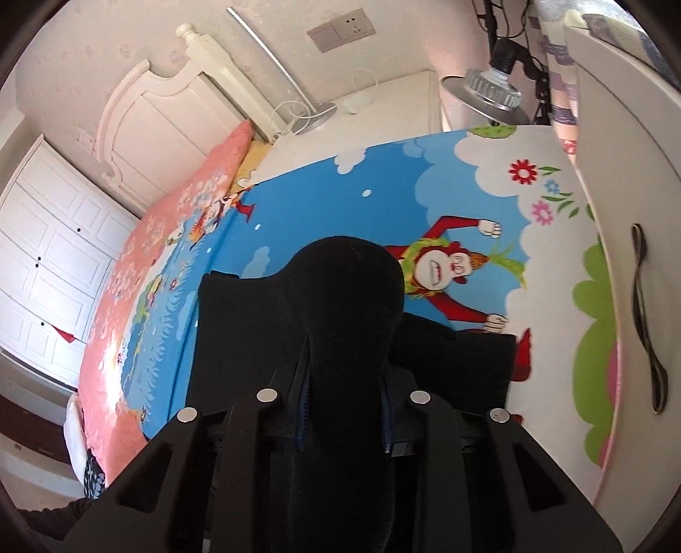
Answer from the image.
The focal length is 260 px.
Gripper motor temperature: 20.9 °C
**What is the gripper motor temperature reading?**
20.9 °C

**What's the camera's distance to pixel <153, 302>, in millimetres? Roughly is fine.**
610mm

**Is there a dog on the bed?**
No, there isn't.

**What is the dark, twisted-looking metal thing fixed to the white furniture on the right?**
A handle

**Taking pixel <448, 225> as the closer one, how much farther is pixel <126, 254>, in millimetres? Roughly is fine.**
1028mm

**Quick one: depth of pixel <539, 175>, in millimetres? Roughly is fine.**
213mm

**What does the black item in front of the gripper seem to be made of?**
It seems to be made of soft fabric.

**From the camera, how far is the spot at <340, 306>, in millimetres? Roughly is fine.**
99mm

